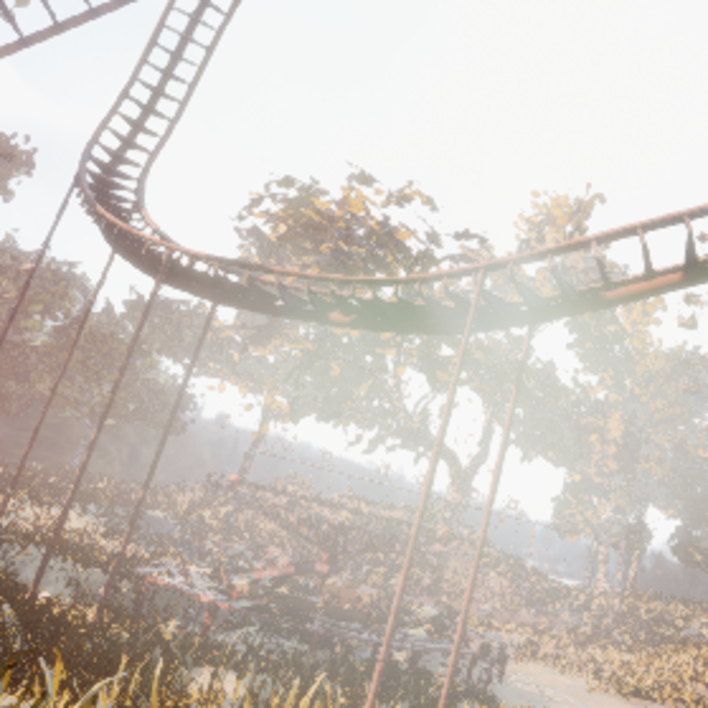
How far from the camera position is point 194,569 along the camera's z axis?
105 feet

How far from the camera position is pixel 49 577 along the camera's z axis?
90.6 feet

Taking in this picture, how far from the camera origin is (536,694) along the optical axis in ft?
92.4

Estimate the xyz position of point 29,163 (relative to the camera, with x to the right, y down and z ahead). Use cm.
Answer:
(-2749, -1736, 7632)

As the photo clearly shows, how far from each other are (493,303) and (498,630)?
30212mm

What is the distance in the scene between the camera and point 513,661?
110 ft

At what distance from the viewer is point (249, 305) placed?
2326cm

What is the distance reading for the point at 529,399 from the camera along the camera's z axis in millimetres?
68022

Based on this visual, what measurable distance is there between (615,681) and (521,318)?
1998 centimetres

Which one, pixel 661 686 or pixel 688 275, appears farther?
pixel 661 686

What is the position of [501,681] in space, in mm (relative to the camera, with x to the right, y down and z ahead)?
(5248, 10725, 28496)

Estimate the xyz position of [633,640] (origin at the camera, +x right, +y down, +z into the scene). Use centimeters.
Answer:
(2017, 1995, 5796)

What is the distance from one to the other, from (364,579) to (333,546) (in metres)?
24.9

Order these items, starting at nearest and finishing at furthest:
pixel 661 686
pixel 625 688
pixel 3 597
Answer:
pixel 3 597, pixel 625 688, pixel 661 686

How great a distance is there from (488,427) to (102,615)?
161 feet

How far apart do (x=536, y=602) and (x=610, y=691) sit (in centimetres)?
3052

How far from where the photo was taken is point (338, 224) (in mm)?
56995

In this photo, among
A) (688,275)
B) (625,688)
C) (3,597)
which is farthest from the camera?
(625,688)

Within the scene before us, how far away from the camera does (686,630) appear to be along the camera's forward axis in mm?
70256

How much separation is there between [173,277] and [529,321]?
11.8 meters

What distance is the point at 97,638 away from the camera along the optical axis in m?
22.7
